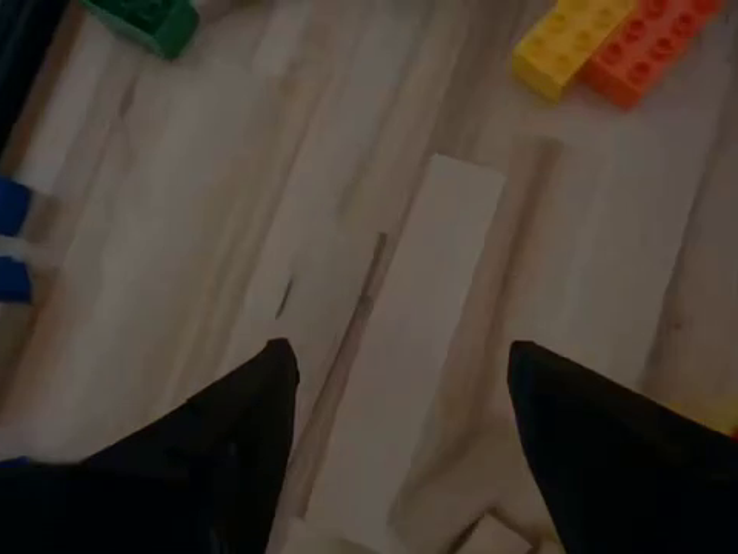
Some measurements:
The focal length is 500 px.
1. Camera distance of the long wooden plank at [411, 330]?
10.2 in
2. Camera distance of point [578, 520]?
3.2 in
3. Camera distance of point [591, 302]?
9.9 in
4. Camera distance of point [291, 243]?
10.8 in
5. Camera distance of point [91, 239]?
11.3 in
